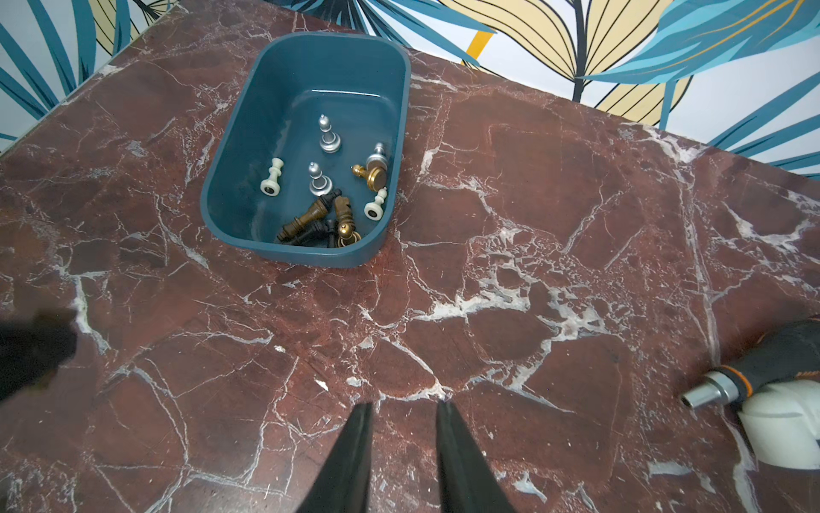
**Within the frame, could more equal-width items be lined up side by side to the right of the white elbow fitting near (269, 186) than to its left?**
yes

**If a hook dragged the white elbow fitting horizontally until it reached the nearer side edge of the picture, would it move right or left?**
left

